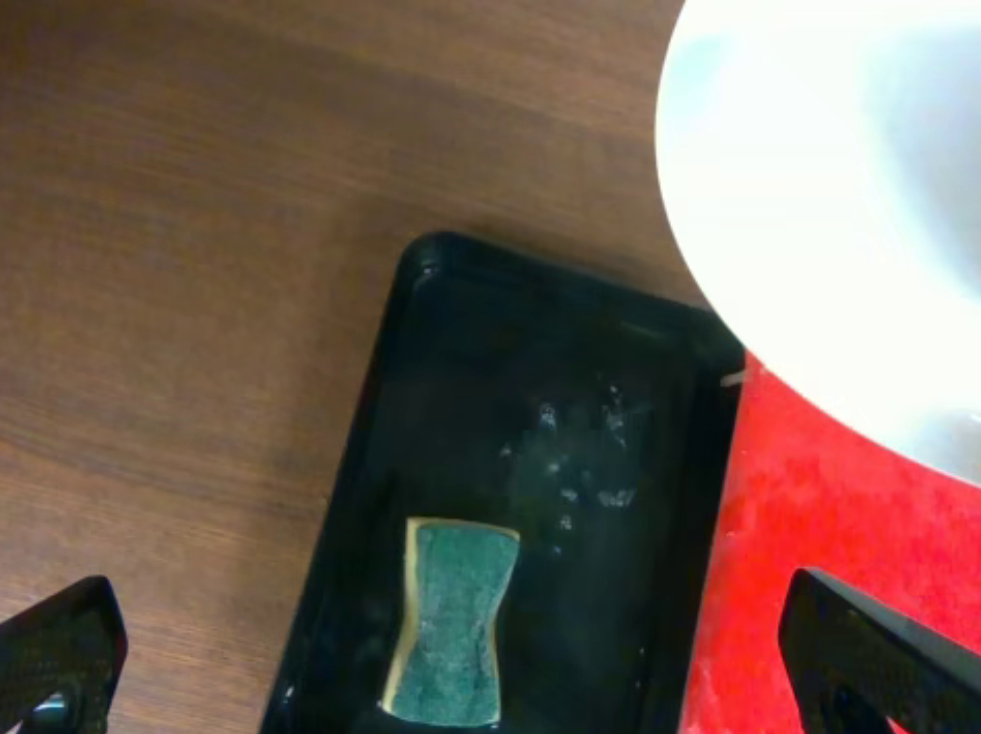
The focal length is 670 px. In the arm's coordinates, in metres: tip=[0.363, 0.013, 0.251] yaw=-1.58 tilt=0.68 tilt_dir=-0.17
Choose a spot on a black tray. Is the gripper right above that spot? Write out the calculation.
Black tray: at (545, 416)
Going straight down, the gripper lands at: (388, 542)
Gap right in the image ≈ 0.083 m
Gap up in the image ≈ 0.068 m
Image right, in the arm's axes = (cos(yaw), sin(yaw)) = (cos(-1.58), sin(-1.58)) = (-0.009, -1.000)
Image up, in the arm's axes = (-sin(yaw), cos(yaw)) = (1.000, -0.009)
Move = gap right × image right + gap up × image up = 0.083 × (-0.009, -1.000) + 0.068 × (1.000, -0.009) = (0.067, -0.084) m
Target = tip + move = (0.363, 0.013) + (0.067, -0.084) = (0.430, -0.071) m
Length of the move = √(0.067² + (-0.084)²) = 0.107 m
Lined up (within 0.02 m)? 0.107 ≥ 0.02, so no
